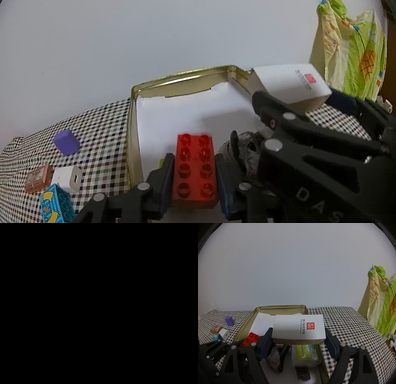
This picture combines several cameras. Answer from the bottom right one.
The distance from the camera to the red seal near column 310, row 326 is 9 cm.
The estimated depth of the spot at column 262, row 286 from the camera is 31 cm.
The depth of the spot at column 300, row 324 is 9 cm.
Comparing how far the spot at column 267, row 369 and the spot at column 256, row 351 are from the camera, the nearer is the spot at column 256, row 351.
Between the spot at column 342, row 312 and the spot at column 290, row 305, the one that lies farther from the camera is the spot at column 342, row 312.
